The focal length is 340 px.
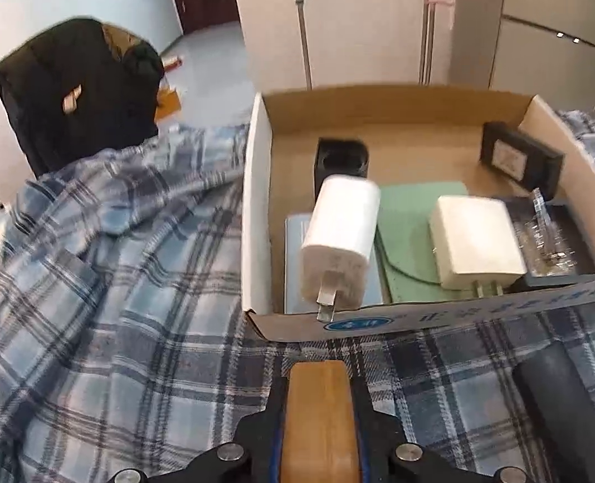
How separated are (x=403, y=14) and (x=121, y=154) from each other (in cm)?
144.6

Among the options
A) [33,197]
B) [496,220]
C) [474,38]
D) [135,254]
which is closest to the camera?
[496,220]

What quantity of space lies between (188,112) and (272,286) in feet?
6.85

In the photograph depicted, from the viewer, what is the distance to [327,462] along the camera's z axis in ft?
0.23

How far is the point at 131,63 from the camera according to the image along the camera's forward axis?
1.05 meters

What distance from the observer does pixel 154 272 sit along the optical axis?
7.81 inches

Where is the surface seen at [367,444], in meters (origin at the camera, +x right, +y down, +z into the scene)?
(0.018, 0.052, 0.076)

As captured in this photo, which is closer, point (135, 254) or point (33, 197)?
point (135, 254)

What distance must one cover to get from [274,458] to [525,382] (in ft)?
0.37

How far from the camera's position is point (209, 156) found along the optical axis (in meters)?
0.27

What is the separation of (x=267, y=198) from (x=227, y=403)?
0.427ft

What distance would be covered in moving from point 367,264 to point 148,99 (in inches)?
54.26

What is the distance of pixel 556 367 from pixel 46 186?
413 mm

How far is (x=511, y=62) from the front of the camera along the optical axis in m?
0.92

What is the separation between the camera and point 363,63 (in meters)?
1.43

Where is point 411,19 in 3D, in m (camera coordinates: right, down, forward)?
(0.473, -1.014, 1.226)

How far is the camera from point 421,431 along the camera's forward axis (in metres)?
0.13

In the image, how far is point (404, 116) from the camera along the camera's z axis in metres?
0.26

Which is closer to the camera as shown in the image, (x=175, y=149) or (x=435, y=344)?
(x=435, y=344)

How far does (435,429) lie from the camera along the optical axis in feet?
0.43

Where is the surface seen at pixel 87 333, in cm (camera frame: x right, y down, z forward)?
(-14.0, 5.4, 19.0)

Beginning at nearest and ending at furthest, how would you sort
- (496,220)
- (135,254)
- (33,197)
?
1. (496,220)
2. (135,254)
3. (33,197)

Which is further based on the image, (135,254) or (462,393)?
(135,254)
